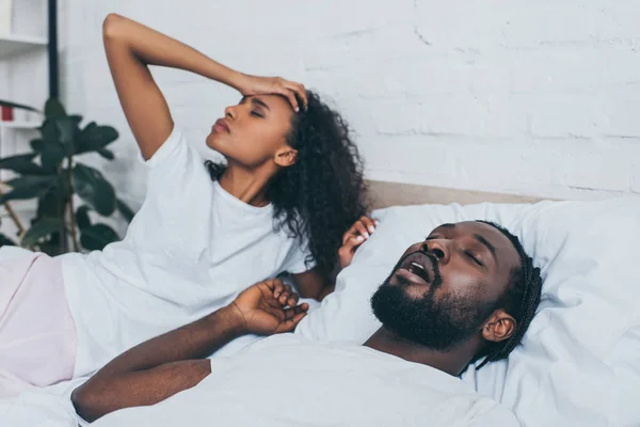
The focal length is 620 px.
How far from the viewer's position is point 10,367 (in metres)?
1.23

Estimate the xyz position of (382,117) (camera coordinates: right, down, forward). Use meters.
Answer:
(0.16, -0.25, 1.58)

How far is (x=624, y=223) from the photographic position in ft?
3.33

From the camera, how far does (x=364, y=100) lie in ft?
5.30

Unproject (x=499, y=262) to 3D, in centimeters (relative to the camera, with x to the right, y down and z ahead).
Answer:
(32, 9, 108)

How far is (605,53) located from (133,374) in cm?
106

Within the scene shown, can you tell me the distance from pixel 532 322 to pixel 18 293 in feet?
3.48

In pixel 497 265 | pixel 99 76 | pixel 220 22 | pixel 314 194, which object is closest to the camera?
pixel 497 265

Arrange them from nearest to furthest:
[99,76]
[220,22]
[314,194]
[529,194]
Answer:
1. [529,194]
2. [314,194]
3. [220,22]
4. [99,76]

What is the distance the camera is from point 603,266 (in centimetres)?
98

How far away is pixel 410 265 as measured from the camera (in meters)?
1.10

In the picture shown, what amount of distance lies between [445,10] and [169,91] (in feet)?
3.79

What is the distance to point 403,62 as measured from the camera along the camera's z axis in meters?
1.51

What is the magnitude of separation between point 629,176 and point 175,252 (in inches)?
38.0

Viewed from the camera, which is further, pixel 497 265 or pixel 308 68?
pixel 308 68

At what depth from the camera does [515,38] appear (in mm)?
1298

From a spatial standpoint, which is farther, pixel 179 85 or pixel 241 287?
pixel 179 85

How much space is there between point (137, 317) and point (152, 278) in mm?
95

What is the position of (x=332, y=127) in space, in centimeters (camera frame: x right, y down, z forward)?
(3, -22, 159)

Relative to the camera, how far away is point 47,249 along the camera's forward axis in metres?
2.45

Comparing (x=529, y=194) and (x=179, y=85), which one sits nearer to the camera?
(x=529, y=194)

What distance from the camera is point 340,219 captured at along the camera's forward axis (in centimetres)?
157

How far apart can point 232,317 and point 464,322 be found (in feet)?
1.67
